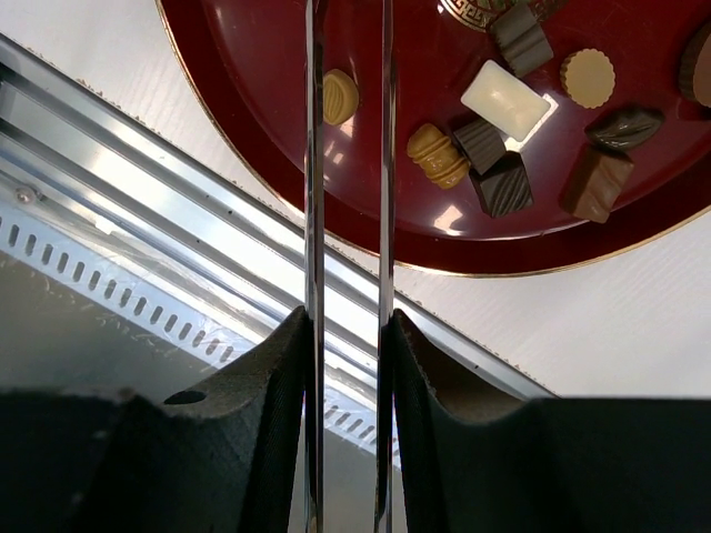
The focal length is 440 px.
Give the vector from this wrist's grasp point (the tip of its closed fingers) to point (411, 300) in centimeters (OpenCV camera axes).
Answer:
(3.7, 0.4, 12.8)

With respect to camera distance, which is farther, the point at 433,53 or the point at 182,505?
the point at 433,53

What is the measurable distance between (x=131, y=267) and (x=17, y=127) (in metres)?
0.099

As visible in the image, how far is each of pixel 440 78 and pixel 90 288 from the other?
25.7 centimetres

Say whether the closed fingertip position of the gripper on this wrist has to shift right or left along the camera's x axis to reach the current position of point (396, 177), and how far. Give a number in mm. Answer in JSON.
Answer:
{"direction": "right", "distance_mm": 24}

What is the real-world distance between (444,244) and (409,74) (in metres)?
0.091

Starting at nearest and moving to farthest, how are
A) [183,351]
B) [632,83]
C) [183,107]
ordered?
[632,83], [183,107], [183,351]

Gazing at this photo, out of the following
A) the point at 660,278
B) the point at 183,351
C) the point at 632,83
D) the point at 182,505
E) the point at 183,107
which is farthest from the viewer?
the point at 183,351

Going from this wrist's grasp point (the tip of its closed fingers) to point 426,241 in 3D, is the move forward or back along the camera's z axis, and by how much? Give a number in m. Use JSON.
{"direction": "forward", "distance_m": 0.095}

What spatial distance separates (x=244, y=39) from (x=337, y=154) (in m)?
0.070

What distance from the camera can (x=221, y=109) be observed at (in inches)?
8.22

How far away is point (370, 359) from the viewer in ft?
0.990

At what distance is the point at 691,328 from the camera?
10.52 inches

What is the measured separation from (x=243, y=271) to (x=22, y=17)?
0.557 feet

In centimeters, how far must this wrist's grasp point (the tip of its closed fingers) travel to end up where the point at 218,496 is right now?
9.6

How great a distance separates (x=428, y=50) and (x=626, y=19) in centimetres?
8.6

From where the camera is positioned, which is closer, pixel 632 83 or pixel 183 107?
pixel 632 83

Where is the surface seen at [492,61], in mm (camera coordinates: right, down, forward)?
(59, -89, 188)

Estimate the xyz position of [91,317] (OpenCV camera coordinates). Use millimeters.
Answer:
(-186, 36, 302)

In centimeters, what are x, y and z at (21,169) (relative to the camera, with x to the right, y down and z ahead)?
(-19.8, -5.7, 25.4)

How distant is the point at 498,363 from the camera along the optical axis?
11.60 inches

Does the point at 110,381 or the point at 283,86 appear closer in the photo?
the point at 283,86

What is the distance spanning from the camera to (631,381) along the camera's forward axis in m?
0.292

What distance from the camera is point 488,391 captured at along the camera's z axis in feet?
0.266

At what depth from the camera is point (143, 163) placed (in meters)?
0.247

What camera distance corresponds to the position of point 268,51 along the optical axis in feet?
0.686

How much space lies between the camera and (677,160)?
21.5 centimetres
